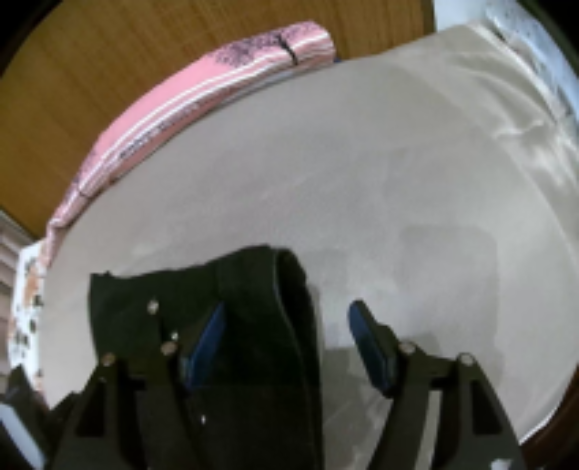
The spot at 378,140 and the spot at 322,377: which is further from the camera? the spot at 378,140
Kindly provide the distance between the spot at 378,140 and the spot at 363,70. 8.7 in
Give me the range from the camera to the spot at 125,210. 13.2 in
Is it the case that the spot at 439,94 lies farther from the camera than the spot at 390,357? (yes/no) yes
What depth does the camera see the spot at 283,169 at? 9.3 in
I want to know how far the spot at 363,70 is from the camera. 11.7 in
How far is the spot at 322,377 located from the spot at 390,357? 3.6 in
